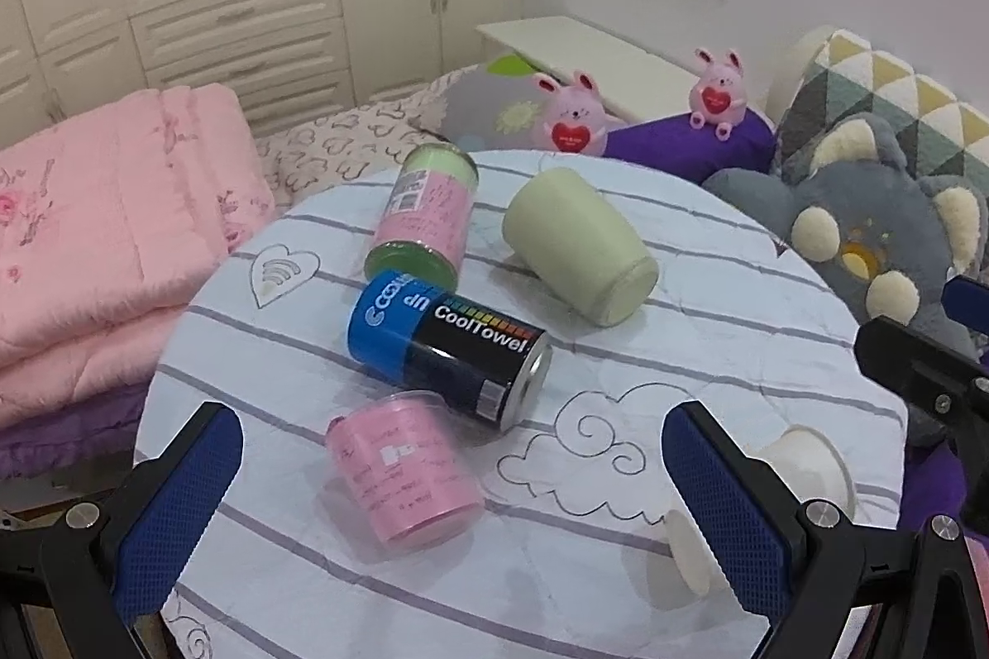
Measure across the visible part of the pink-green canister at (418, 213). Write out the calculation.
Real size ≈ 6.1 cm
Edge pixels: (385, 206), (468, 225)
Size in pixels = √((468 − 385)² + (225 − 206)²) = 85 px
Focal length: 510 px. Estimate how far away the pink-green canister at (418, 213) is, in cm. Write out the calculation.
Depth = focal length × real size / size in pixels = 510 × 6.1 / 85 = 36.6 cm
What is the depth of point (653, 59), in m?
1.399
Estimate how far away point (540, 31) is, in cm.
160.6
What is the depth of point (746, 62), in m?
1.115
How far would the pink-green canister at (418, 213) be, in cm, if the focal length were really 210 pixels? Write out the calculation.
Depth = focal length × real size / size in pixels = 210 × 6.1 / 85 = 15.1 cm
